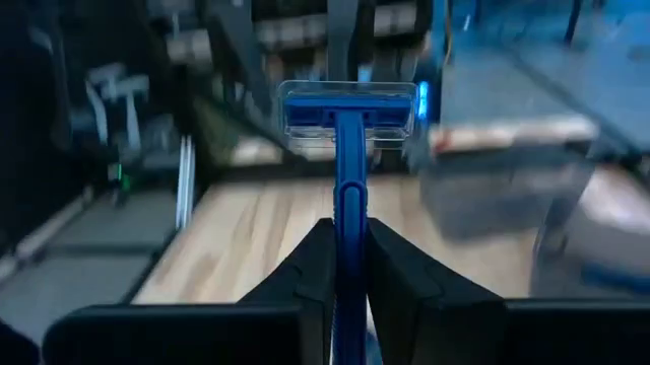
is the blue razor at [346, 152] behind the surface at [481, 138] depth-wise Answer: nope
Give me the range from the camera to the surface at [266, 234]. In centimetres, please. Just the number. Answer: 52.9
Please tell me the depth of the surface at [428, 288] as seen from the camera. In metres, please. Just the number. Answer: 0.062
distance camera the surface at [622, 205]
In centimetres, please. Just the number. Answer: 46.8
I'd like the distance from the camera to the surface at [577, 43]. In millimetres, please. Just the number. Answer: 3696
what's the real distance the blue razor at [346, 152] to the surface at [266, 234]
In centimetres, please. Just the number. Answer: 45.1
